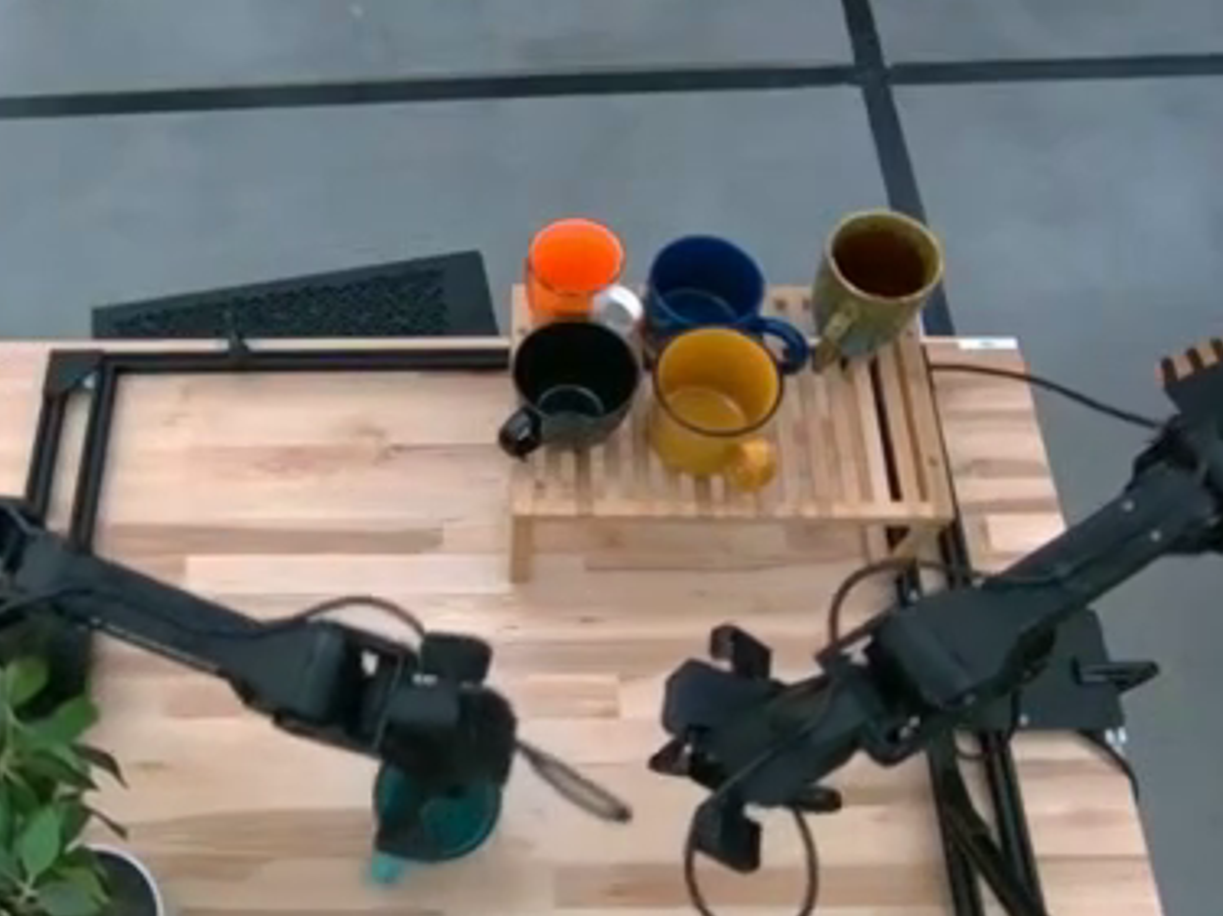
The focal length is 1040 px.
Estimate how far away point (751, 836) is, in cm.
72.2
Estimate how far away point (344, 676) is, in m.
0.705
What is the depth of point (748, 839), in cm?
71.9
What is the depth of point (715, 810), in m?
0.717
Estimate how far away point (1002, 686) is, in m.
0.906
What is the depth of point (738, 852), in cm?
70.8
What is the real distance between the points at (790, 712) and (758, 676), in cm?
16.9
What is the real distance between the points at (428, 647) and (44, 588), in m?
0.333
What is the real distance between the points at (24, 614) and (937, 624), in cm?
57.4
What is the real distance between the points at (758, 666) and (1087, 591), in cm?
23.8
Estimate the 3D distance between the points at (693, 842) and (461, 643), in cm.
24.8
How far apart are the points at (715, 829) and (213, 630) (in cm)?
36.5
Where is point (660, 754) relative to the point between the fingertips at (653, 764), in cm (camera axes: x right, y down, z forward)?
0.3, -1.1, -1.2
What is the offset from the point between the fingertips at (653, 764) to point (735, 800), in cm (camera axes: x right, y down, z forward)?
4.2, 0.2, -9.5
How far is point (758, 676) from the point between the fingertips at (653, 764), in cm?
11.2
